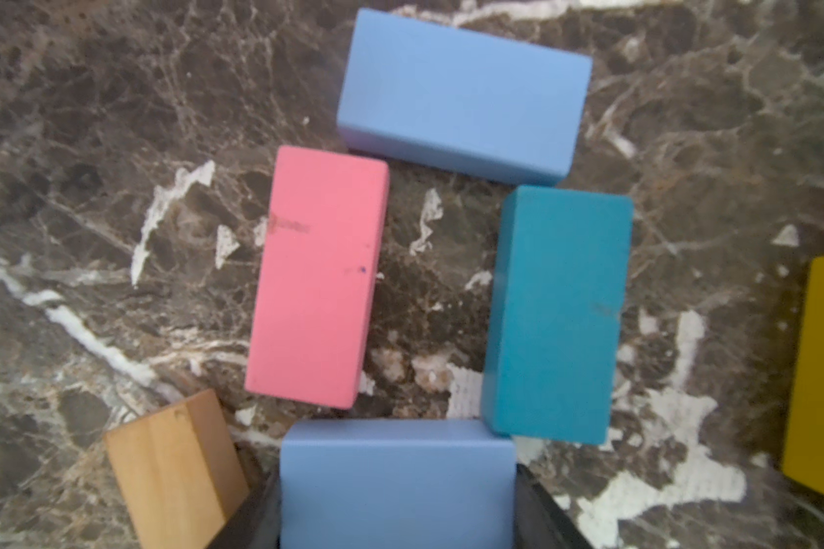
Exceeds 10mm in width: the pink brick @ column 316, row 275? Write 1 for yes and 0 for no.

1

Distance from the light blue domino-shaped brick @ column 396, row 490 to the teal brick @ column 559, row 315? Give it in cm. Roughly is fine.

Straight-line distance, the teal brick @ column 559, row 315 to the light blue domino-shaped brick @ column 396, row 490: 6cm.

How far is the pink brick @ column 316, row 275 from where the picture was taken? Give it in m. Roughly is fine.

The range from the camera to the pink brick @ column 316, row 275 is 0.09m.

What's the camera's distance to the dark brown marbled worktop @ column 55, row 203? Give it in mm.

The dark brown marbled worktop @ column 55, row 203 appears at a camera distance of 102mm.

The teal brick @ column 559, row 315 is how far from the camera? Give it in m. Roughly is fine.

The teal brick @ column 559, row 315 sits 0.08m from the camera.

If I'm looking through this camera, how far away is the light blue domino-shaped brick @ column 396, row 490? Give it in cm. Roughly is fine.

In this image, the depth of the light blue domino-shaped brick @ column 396, row 490 is roughly 8cm.

